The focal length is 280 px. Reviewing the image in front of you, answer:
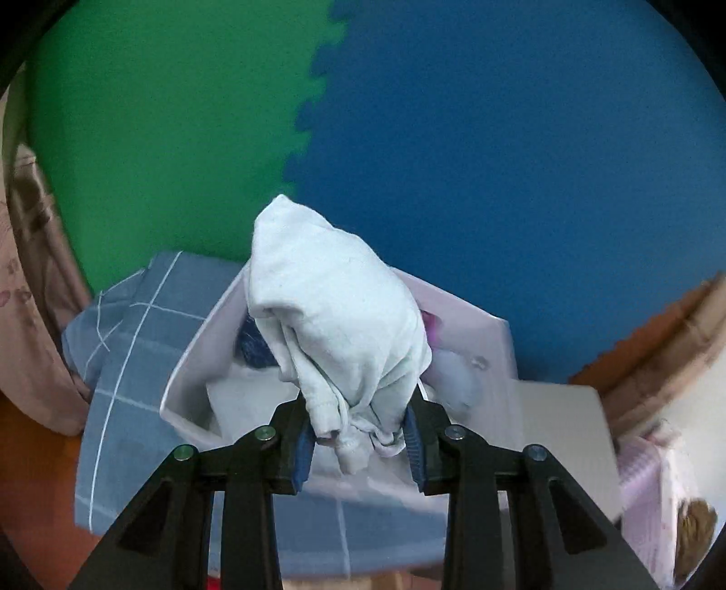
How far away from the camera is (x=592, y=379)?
69.8cm

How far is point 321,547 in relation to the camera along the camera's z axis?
18.1 centimetres

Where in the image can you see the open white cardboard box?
(190,363)

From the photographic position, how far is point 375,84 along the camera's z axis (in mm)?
222

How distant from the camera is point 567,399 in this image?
49.6cm

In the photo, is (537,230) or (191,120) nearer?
(191,120)

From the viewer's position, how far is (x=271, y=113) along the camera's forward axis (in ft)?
0.82

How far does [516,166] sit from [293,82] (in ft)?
0.92

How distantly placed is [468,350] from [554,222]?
0.24 metres

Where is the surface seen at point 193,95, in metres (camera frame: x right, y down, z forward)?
(-0.200, -0.255, 0.214)

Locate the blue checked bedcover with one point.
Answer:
(127, 345)

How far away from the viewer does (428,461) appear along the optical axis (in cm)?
6.8

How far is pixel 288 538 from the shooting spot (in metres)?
0.18

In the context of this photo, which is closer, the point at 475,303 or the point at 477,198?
the point at 477,198

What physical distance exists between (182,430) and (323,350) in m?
0.12

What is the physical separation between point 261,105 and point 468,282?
1.293ft

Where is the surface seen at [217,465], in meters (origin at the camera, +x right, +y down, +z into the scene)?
(-0.041, 0.045, 0.064)

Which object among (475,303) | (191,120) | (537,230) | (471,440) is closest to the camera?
(471,440)

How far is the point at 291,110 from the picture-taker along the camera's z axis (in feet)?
0.82
